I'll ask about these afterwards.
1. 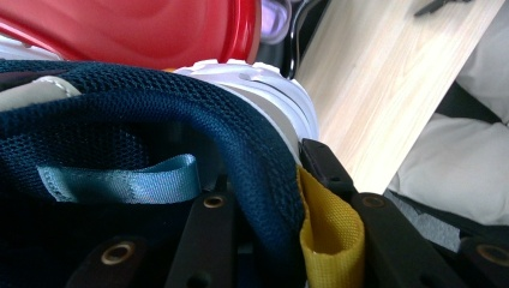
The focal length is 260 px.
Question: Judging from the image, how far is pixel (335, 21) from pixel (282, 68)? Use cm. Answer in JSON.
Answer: {"result_cm": 15.6}

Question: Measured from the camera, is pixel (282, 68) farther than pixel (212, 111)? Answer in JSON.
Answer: {"result": true}

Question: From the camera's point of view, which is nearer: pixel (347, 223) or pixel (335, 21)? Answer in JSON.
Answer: {"result": "pixel (347, 223)"}

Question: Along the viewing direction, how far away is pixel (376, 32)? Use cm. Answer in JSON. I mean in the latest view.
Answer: {"result_cm": 43.3}

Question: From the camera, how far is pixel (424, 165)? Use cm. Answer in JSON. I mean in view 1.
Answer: {"result_cm": 53.7}

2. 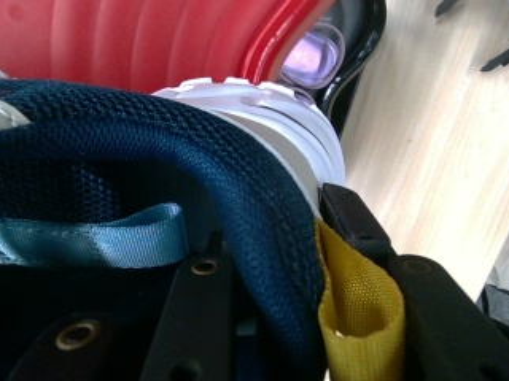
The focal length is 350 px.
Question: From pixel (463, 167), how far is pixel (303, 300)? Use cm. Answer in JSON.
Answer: {"result_cm": 44.7}

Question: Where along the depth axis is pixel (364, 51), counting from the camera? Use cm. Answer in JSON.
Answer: {"result_cm": 35.0}

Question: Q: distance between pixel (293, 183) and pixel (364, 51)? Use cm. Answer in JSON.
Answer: {"result_cm": 32.3}

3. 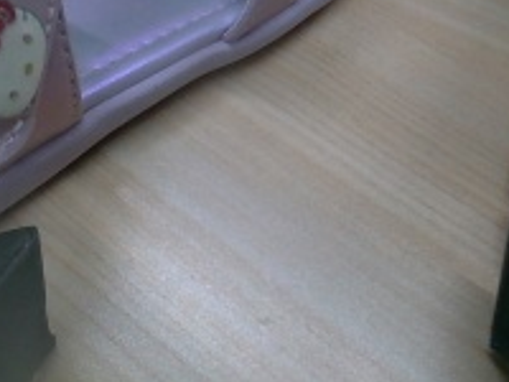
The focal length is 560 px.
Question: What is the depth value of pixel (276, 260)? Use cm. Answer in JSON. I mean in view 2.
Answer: {"result_cm": 7.0}

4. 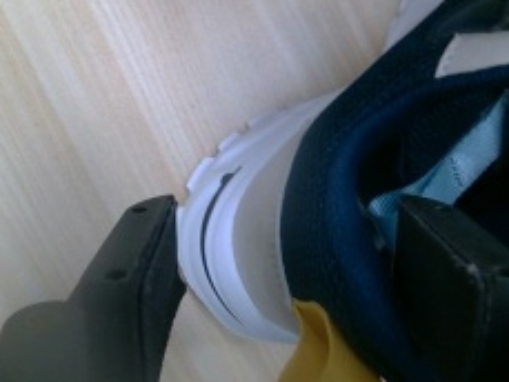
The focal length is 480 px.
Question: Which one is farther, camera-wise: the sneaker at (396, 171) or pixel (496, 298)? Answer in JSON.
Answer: {"result": "sneaker at (396, 171)"}

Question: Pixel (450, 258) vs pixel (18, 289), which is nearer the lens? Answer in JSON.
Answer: {"result": "pixel (450, 258)"}

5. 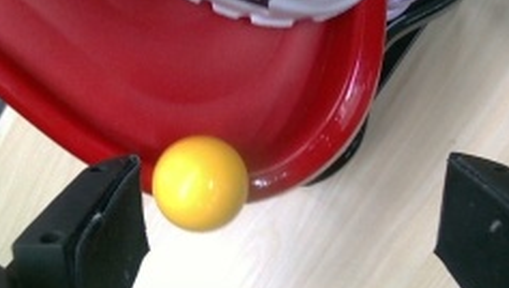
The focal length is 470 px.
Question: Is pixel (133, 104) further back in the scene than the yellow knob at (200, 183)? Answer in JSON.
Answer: {"result": true}

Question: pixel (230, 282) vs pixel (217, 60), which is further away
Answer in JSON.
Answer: {"result": "pixel (230, 282)"}

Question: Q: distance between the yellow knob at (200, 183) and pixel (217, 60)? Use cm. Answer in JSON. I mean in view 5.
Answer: {"result_cm": 5.3}

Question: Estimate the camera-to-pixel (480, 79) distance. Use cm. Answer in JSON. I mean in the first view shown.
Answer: {"result_cm": 51.1}

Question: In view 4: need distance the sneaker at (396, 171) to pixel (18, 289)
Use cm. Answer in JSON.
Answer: {"result_cm": 14.6}

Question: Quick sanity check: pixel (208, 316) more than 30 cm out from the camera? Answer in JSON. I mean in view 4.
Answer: {"result": false}

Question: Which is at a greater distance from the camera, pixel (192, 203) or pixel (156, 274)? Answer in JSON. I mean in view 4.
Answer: {"result": "pixel (192, 203)"}

